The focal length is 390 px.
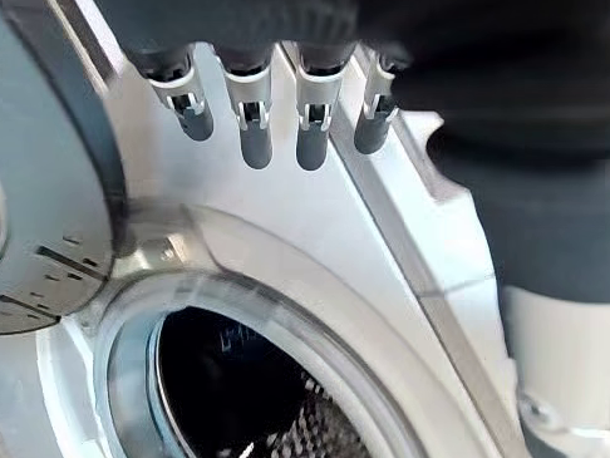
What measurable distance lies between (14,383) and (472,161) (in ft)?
1.89

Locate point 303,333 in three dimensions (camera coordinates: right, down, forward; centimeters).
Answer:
(-0.1, 7.1, 26.4)

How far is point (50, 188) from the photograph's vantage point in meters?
0.22

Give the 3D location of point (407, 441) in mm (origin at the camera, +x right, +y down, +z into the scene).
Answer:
(65, 136, 247)

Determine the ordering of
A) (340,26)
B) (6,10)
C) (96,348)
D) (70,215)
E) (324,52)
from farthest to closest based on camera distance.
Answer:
(96,348) > (70,215) > (6,10) > (324,52) > (340,26)

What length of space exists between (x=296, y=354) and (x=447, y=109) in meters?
0.23

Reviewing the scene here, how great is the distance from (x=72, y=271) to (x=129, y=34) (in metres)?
0.24

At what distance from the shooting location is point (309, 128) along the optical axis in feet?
0.54

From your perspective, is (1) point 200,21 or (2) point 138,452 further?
(2) point 138,452

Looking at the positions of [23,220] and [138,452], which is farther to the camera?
[138,452]

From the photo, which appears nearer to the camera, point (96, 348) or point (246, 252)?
point (246, 252)

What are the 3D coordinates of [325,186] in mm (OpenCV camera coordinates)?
(12, -25, 232)

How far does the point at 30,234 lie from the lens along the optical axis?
25.0cm

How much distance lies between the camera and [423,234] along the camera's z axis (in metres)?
0.21

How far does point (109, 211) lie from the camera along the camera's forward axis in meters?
0.23

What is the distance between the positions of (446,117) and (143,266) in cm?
27.7

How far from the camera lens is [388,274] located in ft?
0.74

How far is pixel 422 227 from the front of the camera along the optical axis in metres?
0.21

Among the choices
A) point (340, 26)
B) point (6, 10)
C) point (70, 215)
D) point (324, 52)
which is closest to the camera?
point (340, 26)

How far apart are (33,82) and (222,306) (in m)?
0.18

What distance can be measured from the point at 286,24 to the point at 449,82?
0.03m

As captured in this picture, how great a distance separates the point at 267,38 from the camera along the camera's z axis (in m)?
0.08

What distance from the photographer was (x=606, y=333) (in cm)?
7.3
